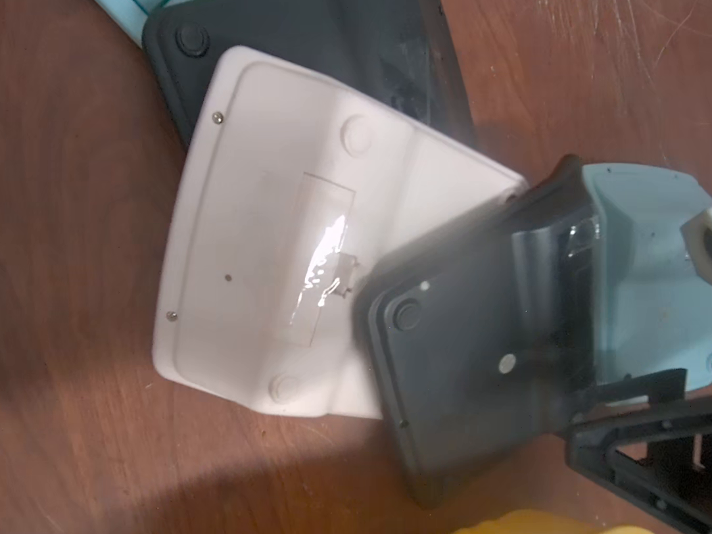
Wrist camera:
I'd like the distance from the camera to point (435,70). Give it in centimeters.
20.9 centimeters
Say the depth of point (470,278). Give it in centimeters.
17.6 centimeters
How far from point (330,264) is point (579,248)? Give it in centimeters.
11.0 centimeters
For this image, determine the depth of point (331,333). Give it in centimeters.
17.1 centimeters
What's the z-distance of point (579,248) from the camera? Give it in centimeters.
19.5 centimeters
What's the length of the vector from point (435,70) to point (331,333)? Give it in centimeters.
12.2 centimeters
